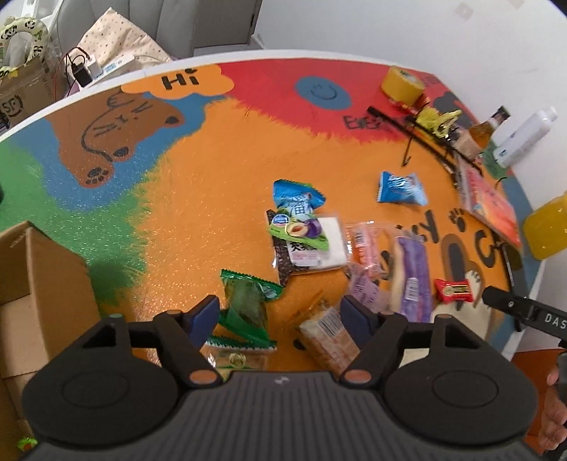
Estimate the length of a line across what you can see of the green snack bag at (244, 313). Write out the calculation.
Real span ≈ 5.0 cm
Endpoints: (240, 336), (252, 275)
Apparent span = √((252 - 240)² + (336 - 275)²) = 62 px
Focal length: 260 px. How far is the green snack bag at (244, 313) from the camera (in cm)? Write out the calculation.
Depth = focal length · real span / apparent span = 260 · 5.0 / 62 = 21.0 cm
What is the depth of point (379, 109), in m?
0.40
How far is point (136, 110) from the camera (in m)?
0.28
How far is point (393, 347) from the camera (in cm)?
7.4
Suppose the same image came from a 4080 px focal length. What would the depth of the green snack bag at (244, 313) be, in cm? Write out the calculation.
Depth = focal length · real span / apparent span = 4080 · 5.0 / 62 = 329.0 cm
